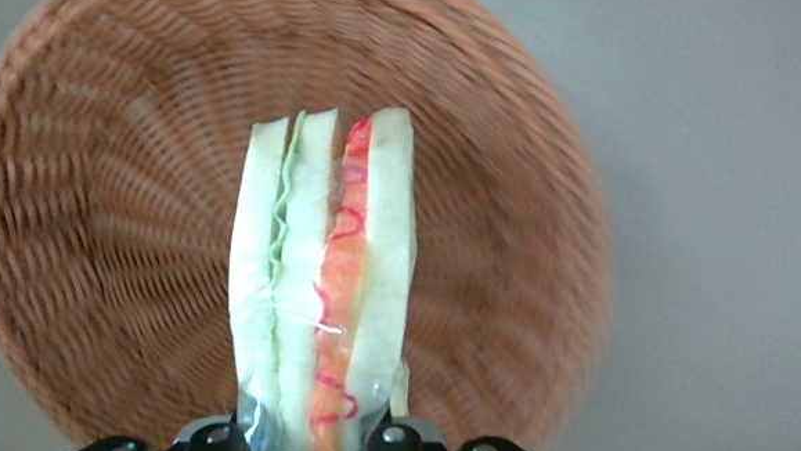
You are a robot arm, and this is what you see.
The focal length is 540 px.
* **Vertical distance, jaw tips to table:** 13.0 cm
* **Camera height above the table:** 27.0 cm
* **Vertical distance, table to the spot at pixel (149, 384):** 1.9 cm
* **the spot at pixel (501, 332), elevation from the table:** 2.5 cm
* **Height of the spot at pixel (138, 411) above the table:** 3.1 cm
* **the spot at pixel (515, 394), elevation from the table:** 4.6 cm
